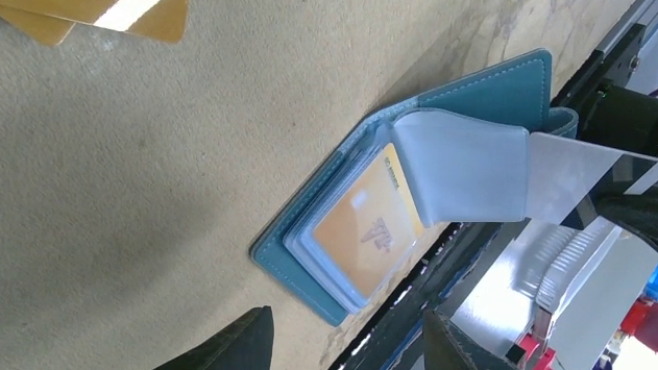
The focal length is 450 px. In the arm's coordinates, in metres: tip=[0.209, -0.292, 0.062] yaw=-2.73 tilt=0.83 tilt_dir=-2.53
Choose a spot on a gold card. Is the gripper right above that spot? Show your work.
Gold card: at (367, 232)
Spot straight below the gripper: (246, 241)
Gap right in the picture: about 0.059 m
Gap up in the picture: about -0.023 m, after correcting for the viewing angle (in raw pixels, the point is above the landing spot)
Picture right, in the arm's axes = (cos(yaw), sin(yaw)) = (cos(-2.73), sin(-2.73)) = (-0.916, -0.400)
Picture up, in the arm's axes = (-sin(yaw), cos(yaw)) = (0.400, -0.916)
Move = gap right * picture right + gap up * picture up = 0.059 * (-0.916, -0.400) + (-0.023) * (0.400, -0.916) = (-0.063, -0.003) m
Goal = tip + move = (0.209, -0.292) + (-0.063, -0.003) = (0.146, -0.295) m
Distance to move = sqrt((-0.063)^2 + (-0.003)^2) = 0.063 m
Lined up (within 0.02 m)? 0.063 >= 0.02, so no
